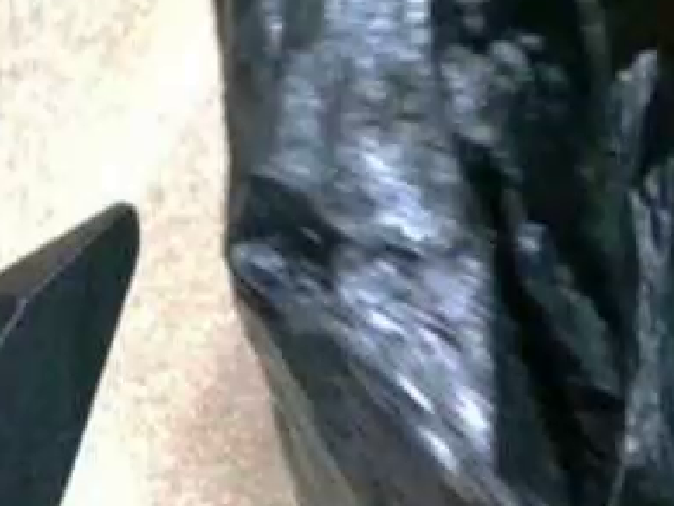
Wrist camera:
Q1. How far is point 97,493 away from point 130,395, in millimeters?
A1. 30mm.

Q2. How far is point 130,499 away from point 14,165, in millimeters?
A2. 114mm.

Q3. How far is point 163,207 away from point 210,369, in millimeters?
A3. 54mm.

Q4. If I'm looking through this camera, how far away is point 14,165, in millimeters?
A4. 361mm.

